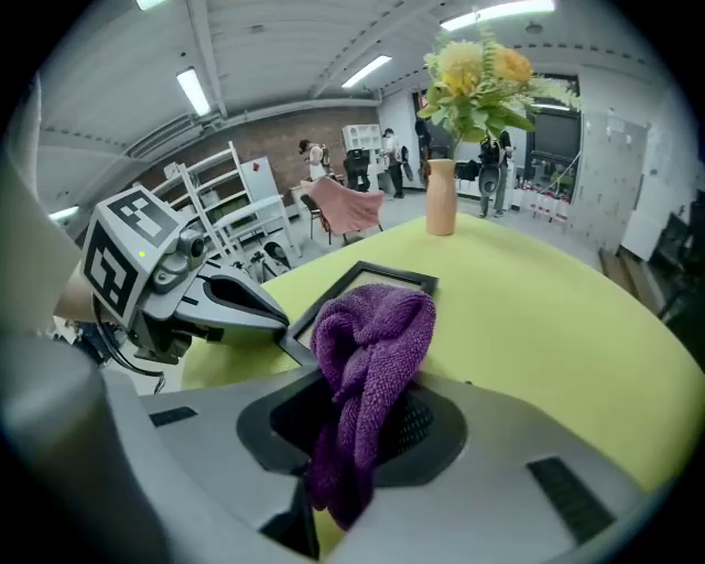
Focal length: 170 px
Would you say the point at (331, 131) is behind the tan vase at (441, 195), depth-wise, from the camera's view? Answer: Yep
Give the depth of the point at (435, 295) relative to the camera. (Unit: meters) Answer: 0.183m
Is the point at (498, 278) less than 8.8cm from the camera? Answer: Nope
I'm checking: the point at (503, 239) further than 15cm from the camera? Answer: Yep
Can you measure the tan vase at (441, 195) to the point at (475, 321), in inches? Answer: 8.1in
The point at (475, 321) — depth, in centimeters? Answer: 14.6cm
